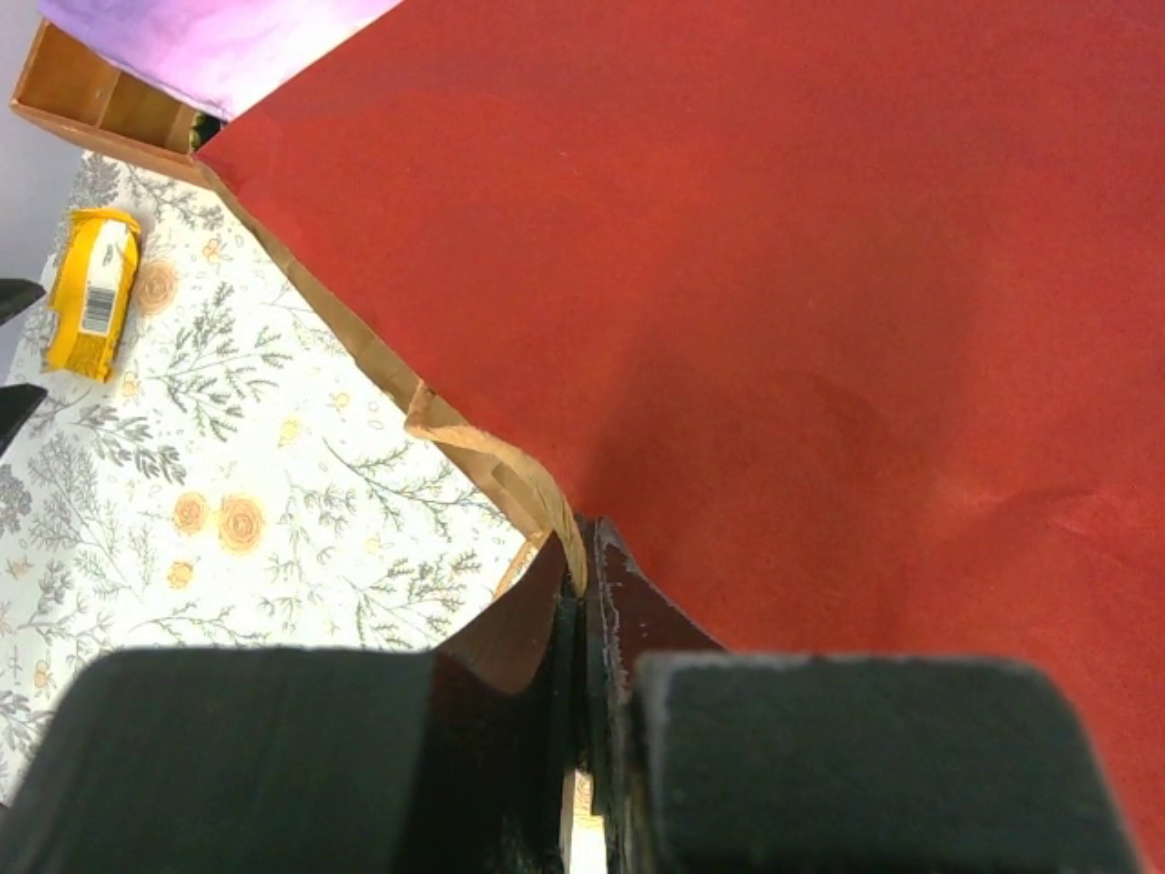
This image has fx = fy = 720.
The width across the yellow packet works out to 5 cm.
The z-distance from the camera to the yellow packet is 47 cm.
From one end to the other, the yellow packet is roughly 11 cm.
